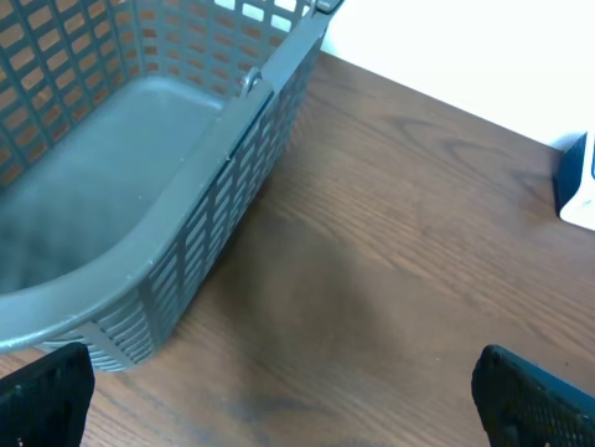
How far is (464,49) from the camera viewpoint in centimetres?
60.2

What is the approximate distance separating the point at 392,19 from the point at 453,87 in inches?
5.72

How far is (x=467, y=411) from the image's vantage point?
411mm

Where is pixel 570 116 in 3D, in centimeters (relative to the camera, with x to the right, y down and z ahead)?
(40.8, -16.1, 61.4)

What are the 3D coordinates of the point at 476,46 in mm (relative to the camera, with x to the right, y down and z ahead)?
(259, -257, 592)

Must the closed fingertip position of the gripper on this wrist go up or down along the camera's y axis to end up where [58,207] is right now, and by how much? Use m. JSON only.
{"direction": "up", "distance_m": 0.051}

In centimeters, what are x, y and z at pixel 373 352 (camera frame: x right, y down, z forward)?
(8.0, 13.5, 42.8)

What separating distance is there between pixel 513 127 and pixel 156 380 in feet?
2.096

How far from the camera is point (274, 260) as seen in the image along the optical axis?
0.465 m

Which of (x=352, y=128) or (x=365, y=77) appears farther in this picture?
(x=365, y=77)

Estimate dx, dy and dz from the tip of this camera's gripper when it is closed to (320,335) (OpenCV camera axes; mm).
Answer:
(29, 85, 332)

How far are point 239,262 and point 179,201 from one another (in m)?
0.293

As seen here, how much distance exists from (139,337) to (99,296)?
0.129 meters

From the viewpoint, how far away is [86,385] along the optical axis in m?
0.095

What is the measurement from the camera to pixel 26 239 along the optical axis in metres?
0.400

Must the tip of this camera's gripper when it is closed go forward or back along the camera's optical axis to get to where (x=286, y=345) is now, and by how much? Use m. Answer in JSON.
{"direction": "forward", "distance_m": 0.320}

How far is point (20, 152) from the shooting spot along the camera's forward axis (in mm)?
410

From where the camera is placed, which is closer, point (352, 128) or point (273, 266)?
point (273, 266)

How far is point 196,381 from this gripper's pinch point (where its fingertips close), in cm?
32.2

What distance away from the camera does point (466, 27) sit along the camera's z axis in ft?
1.900

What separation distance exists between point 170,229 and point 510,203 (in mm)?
542

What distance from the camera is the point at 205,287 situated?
43.1 centimetres

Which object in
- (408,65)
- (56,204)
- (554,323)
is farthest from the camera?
(408,65)

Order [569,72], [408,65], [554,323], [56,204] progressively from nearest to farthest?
[56,204], [554,323], [569,72], [408,65]

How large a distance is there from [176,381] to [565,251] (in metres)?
0.513

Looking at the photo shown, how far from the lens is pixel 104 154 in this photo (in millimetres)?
474

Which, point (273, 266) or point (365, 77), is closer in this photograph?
point (273, 266)
